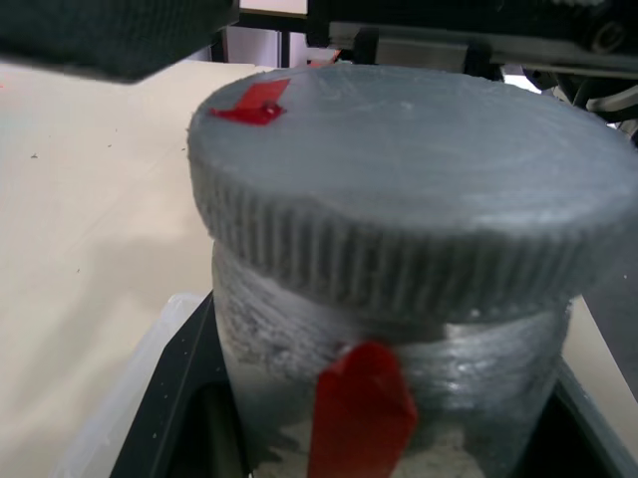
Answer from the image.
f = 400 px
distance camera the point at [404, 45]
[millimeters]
85 millimeters
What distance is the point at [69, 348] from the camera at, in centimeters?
20.4 centimeters
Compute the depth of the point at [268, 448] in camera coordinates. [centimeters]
6.2 centimeters
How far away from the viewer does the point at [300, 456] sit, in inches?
2.4 inches
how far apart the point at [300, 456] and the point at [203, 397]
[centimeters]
1.8 centimeters
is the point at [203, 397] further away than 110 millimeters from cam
No
